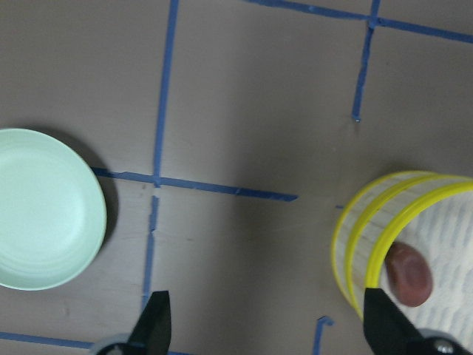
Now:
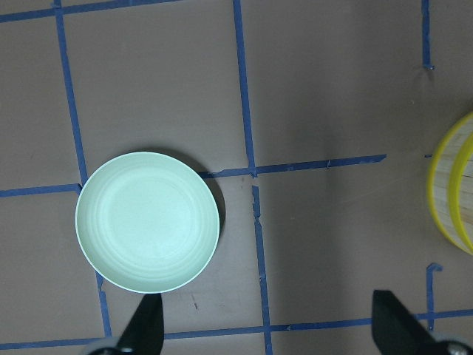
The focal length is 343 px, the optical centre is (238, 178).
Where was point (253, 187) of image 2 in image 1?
[153, 197]
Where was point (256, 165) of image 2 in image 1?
[161, 175]
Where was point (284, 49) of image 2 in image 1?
[216, 61]
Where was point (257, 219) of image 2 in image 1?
[151, 232]
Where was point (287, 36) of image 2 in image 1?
[222, 48]
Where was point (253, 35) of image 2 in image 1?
[186, 38]
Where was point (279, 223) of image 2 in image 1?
[174, 242]
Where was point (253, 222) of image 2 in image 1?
[146, 234]
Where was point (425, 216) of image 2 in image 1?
[325, 266]
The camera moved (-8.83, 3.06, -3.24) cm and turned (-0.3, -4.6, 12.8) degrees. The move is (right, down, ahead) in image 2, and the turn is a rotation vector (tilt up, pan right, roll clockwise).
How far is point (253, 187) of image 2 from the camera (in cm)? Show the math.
In image 1: (153, 197)
Lens distortion: small
With the camera's turn undone = (153, 197) rotated by (0.3, 4.6, -12.8) degrees = (188, 210)
Shift in x = 188 − 253 = -65 px
Pixels from centre = 188 − 238 = -50 px
Depth = (focal length × move right − pixels from centre × move ahead) / shift = (343 × (-8.83) − (-50) × (-3.24)) / (-65) = (-3028.69 − 162) / (-65) = -3190.69 / (-65) = 49.1 cm
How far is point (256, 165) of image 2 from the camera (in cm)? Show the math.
In image 1: (161, 175)
Lens distortion: small
With the camera's turn undone = (161, 175) rotated by (0.3, 4.6, -12.8) degrees = (190, 187)
Shift in x = 190 − 256 = -66 px
Pixels from centre = 190 − 238 = -48 px
Depth = (focal length × move right − pixels from centre × move ahead) / shift = (343 × (-8.83) − (-48) × (-3.24)) / (-66) = (-3028.69 − 155.52) / (-66) = -3184.21 / (-66) = 48.2 cm
